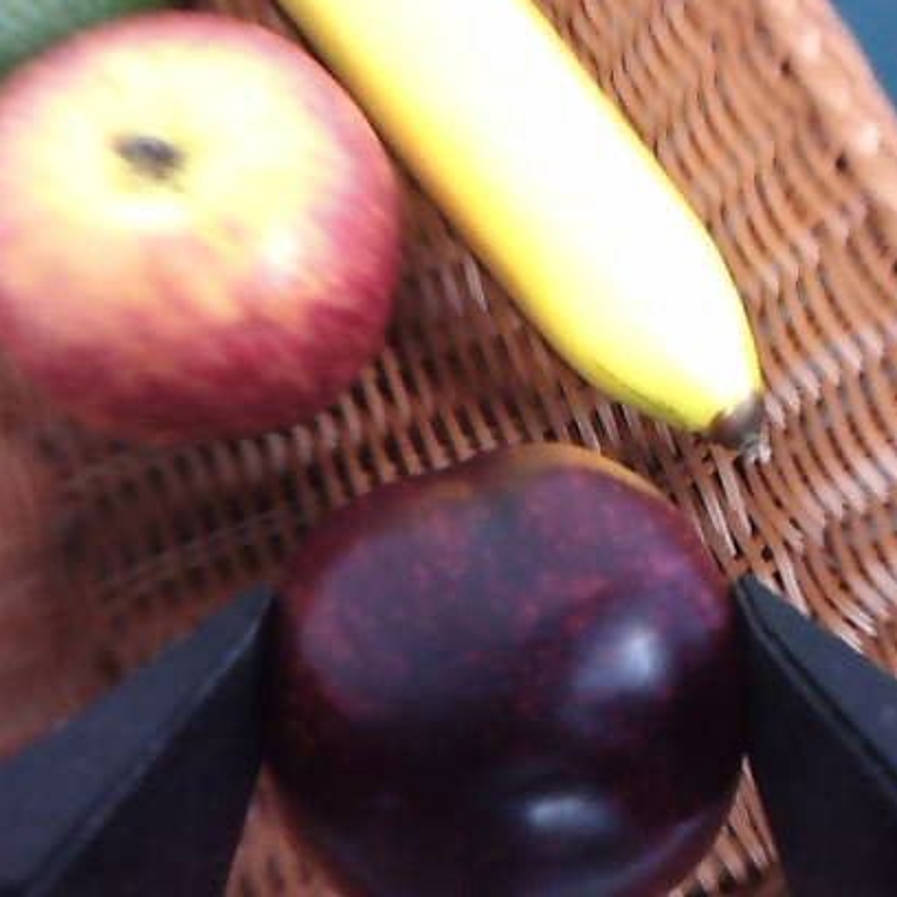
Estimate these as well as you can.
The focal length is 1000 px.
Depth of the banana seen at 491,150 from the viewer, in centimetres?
18.2
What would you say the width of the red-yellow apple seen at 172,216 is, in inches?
2.6
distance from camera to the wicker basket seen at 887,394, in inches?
6.8
